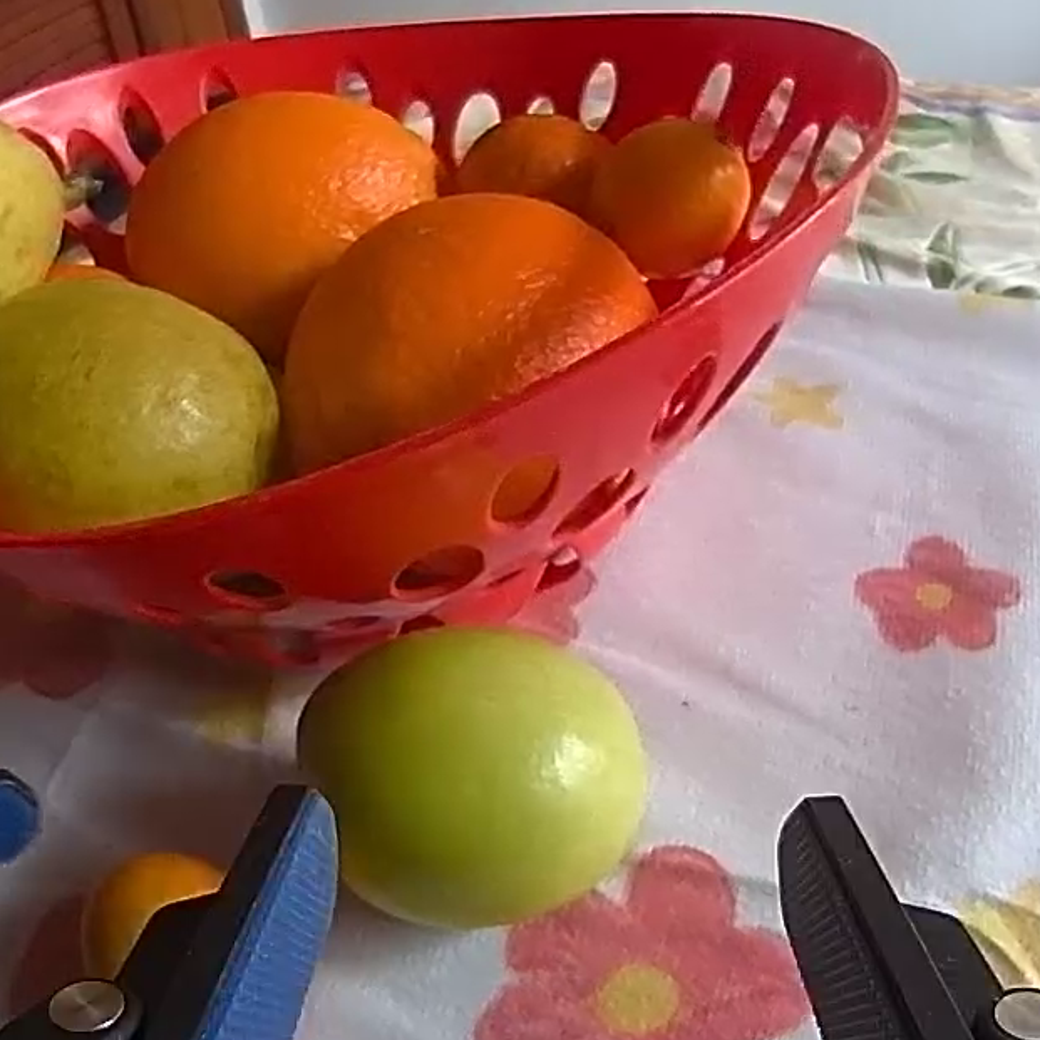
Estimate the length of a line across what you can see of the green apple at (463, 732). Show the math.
Real size ≈ 4.8 cm
Opposite edges: (427, 631), (531, 917)
Apparent size = √((531 - 427)² + (917 - 631)²) = 304 px
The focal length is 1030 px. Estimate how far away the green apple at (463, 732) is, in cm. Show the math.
Depth = focal length · real size / apparent size = 1030 · 4.8 / 304 = 16.3 cm
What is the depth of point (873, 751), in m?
0.190
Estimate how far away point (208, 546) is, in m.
0.128
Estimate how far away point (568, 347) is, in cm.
18.4
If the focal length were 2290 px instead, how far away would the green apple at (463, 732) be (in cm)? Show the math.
Depth = focal length · real size / apparent size = 2290 · 4.8 / 304 = 36.2 cm
